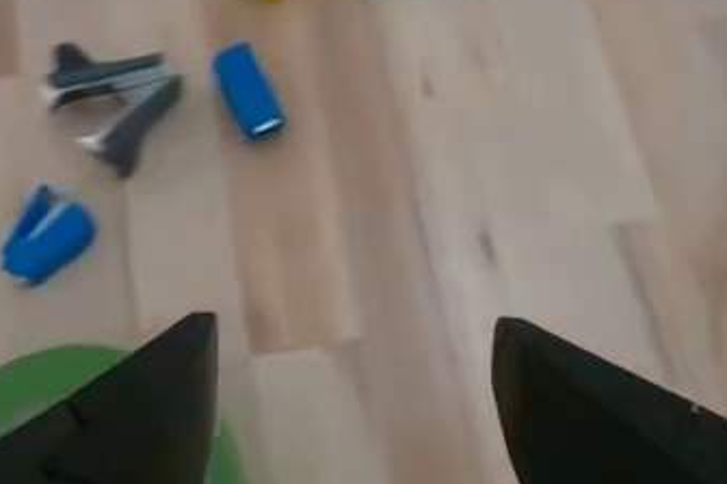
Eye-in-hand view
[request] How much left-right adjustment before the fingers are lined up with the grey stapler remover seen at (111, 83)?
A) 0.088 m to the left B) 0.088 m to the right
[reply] A)
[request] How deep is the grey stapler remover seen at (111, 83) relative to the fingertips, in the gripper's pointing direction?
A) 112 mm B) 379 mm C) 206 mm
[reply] C)
